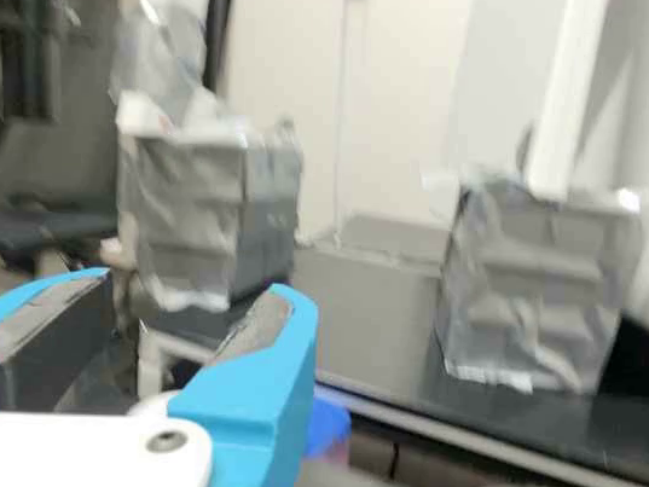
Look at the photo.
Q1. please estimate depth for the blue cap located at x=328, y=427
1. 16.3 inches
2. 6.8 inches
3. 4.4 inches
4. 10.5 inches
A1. 4. 10.5 inches

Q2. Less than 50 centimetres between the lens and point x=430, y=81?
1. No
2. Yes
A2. 1. No

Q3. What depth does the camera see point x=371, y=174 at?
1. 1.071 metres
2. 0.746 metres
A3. 1. 1.071 metres

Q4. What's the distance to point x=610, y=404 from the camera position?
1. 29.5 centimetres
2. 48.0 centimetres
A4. 1. 29.5 centimetres

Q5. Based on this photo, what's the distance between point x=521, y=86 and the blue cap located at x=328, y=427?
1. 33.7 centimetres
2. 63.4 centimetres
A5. 1. 33.7 centimetres

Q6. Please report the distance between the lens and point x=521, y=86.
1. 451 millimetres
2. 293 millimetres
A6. 1. 451 millimetres

